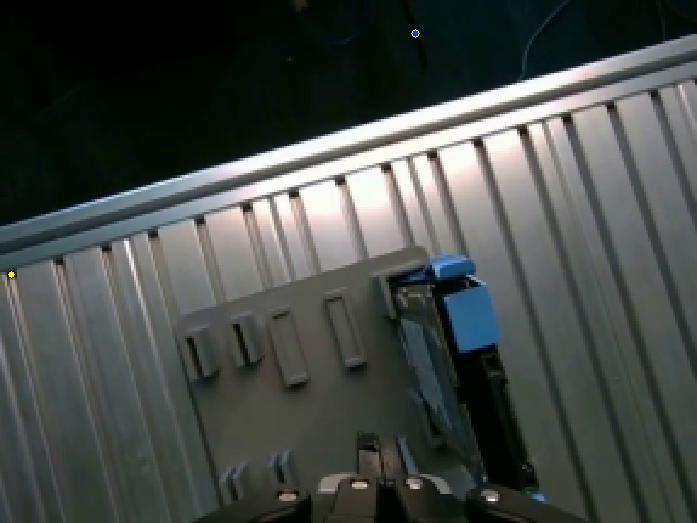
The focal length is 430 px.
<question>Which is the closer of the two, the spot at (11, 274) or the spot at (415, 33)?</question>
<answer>the spot at (11, 274)</answer>
